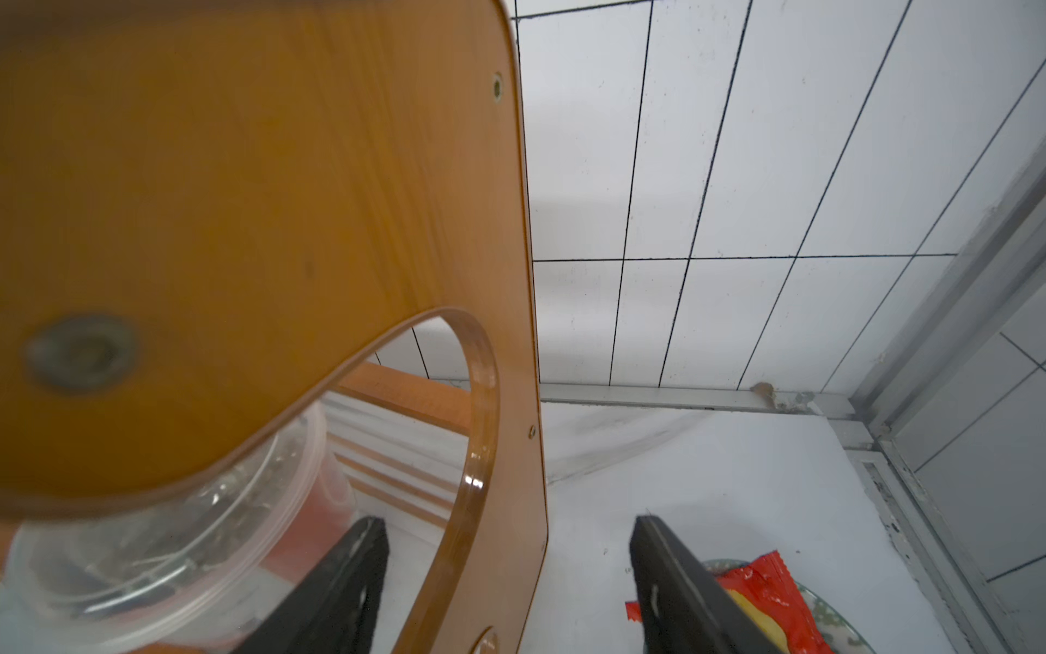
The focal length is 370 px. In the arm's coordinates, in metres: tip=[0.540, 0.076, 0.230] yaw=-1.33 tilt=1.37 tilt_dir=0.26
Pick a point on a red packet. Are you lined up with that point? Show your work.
Red packet: at (764, 599)
Going straight down, the gripper lands: below the image
Gap right in the image ≈ 0.122 m
Gap up in the image ≈ 0.029 m
Image right, in the arm's axes = (cos(yaw), sin(yaw)) = (cos(-1.33), sin(-1.33)) = (0.238, -0.971)
Image up, in the arm's axes = (-sin(yaw), cos(yaw)) = (0.971, 0.238)
Move = gap right × image right + gap up × image up = 0.122 × (0.238, -0.971) + 0.029 × (0.971, 0.238) = (0.057, -0.112) m
Target = tip + move = (0.540, 0.076) + (0.057, -0.112) = (0.597, -0.036) m
Distance to move = √(0.057² + (-0.112)²) = 0.126 m
Lined up (within 0.02 m)? 0.126 ≥ 0.02, so no
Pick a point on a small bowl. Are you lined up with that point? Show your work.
Small bowl: at (819, 612)
Going straight down, the gripper lands: below the image
Gap right in the image ≈ 0.150 m
Gap up in the image ≈ 0.025 m
Image right, in the arm's axes = (cos(yaw), sin(yaw)) = (cos(-1.33), sin(-1.33)) = (0.238, -0.971)
Image up, in the arm's axes = (-sin(yaw), cos(yaw)) = (0.971, 0.238)
Move = gap right × image right + gap up × image up = 0.150 × (0.238, -0.971) + 0.025 × (0.971, 0.238) = (0.060, -0.140) m
Target = tip + move = (0.540, 0.076) + (0.060, -0.140) = (0.600, -0.064) m
Distance to move = √(0.060² + (-0.140)²) = 0.152 m
Lined up (within 0.02 m)? 0.152 ≥ 0.02, so no
